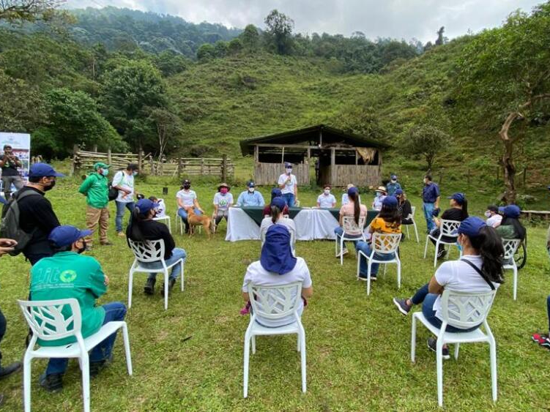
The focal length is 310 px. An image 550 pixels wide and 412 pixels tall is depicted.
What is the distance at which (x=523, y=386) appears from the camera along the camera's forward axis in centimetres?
240

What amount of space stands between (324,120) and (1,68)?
31.8m

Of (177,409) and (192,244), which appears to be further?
(192,244)

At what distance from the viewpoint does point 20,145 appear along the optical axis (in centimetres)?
1027

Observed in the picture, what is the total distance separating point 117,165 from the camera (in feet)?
66.7

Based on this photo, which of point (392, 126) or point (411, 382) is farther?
point (392, 126)

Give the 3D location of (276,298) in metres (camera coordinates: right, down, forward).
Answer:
(0.03, 0.75, 2.52)

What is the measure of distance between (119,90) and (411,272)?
38.2 metres

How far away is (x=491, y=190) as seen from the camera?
16.7m

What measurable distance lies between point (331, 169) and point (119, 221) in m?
12.2

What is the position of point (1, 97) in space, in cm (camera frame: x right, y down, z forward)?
(-1343, -539, 1711)

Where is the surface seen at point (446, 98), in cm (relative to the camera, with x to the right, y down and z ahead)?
(1796, -1126, 3032)

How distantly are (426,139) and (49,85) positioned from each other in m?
32.1

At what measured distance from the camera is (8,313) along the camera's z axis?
4.02 metres

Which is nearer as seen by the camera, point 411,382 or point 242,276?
point 411,382

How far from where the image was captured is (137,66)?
38.2 metres

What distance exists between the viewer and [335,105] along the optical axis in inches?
1990

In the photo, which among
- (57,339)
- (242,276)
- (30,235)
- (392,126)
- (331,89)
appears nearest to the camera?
(57,339)

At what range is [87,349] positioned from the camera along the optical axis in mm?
2329

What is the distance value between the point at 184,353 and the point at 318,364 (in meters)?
1.31

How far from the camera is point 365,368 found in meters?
2.74

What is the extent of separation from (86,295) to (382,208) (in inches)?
140

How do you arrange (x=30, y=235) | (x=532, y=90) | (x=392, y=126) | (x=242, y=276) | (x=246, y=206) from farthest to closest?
(x=392, y=126)
(x=532, y=90)
(x=246, y=206)
(x=242, y=276)
(x=30, y=235)
